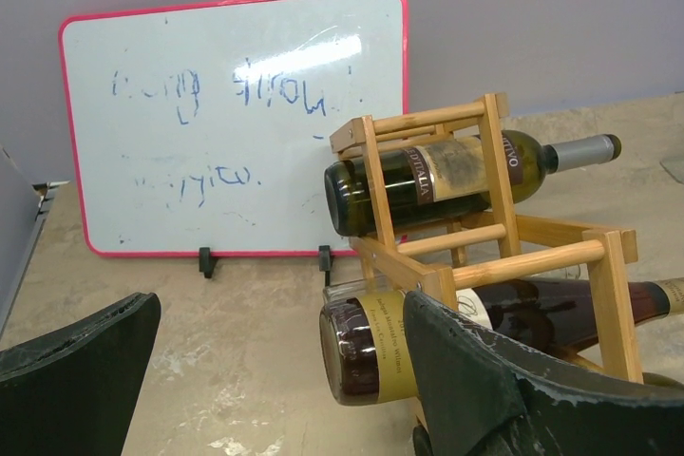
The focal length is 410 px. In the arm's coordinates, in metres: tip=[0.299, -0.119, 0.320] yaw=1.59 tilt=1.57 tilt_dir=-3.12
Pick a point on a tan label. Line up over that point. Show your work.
Tan label: pixel (678, 289)
Where the gripper would land: below the picture
Offset right in the picture ≈ 0.284 m
Offset up in the picture ≈ 0.095 m
Picture right, in the arm's axes = (cos(yaw), sin(yaw)) = (cos(1.59), sin(1.59)) = (-0.019, 1.000)
Picture up, in the arm's axes = (-sin(yaw), cos(yaw)) = (-1.000, -0.019)
Move = offset right × picture right + offset up × picture up = 0.284 × (-0.019, 1.000) + 0.095 × (-1.000, -0.019) = (-0.100, 0.282) m
Target = tip + move = (0.299, -0.119) + (-0.100, 0.282) = (0.199, 0.163) m
Length of the move = √((-0.100)² + 0.282²) = 0.299 m
Lined up to begin with (within 0.02 m)? 0.299 ≥ 0.02, so no
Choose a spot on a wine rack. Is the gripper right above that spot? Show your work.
Wine rack: pixel (598, 246)
Where the gripper would land: below the picture
Offset right in the picture ≈ 0.176 m
Offset up in the picture ≈ 0.073 m
Picture right, in the arm's axes = (cos(yaw), sin(yaw)) = (cos(1.59), sin(1.59)) = (-0.019, 1.000)
Picture up, in the arm's axes = (-sin(yaw), cos(yaw)) = (-1.000, -0.019)
Move = offset right × picture right + offset up × picture up = 0.176 × (-0.019, 1.000) + 0.073 × (-1.000, -0.019) = (-0.076, 0.175) m
Target = tip + move = (0.299, -0.119) + (-0.076, 0.175) = (0.223, 0.056) m
Length of the move = √((-0.076)² + 0.175²) = 0.191 m
Lined up (within 0.02 m)? 0.191 ≥ 0.02, so no
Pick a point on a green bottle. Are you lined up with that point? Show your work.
Green bottle: pixel (435, 180)
Where the gripper would land: below the picture
Offset right in the picture ≈ 0.117 m
Offset up in the picture ≈ 0.196 m
Picture right, in the arm's axes = (cos(yaw), sin(yaw)) = (cos(1.59), sin(1.59)) = (-0.019, 1.000)
Picture up, in the arm's axes = (-sin(yaw), cos(yaw)) = (-1.000, -0.019)
Move = offset right × picture right + offset up × picture up = 0.117 × (-0.019, 1.000) + 0.196 × (-1.000, -0.019) = (-0.198, 0.113) m
Target = tip + move = (0.299, -0.119) + (-0.198, 0.113) = (0.101, -0.006) m
Length of the move = √((-0.198)² + 0.113²) = 0.228 m
Lined up (within 0.02 m)? 0.228 ≥ 0.02, so no
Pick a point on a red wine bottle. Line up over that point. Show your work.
Red wine bottle: pixel (536, 309)
Where the gripper would land: below the picture
Offset right in the picture ≈ 0.166 m
Offset up in the picture ≈ 0.075 m
Picture right, in the arm's axes = (cos(yaw), sin(yaw)) = (cos(1.59), sin(1.59)) = (-0.019, 1.000)
Picture up, in the arm's axes = (-sin(yaw), cos(yaw)) = (-1.000, -0.019)
Move = offset right × picture right + offset up × picture up = 0.166 × (-0.019, 1.000) + 0.075 × (-1.000, -0.019) = (-0.078, 0.165) m
Target = tip + move = (0.299, -0.119) + (-0.078, 0.165) = (0.221, 0.046) m
Length of the move = √((-0.078)² + 0.165²) = 0.183 m
Lined up to begin with (within 0.02 m)? 0.183 ≥ 0.02, so no
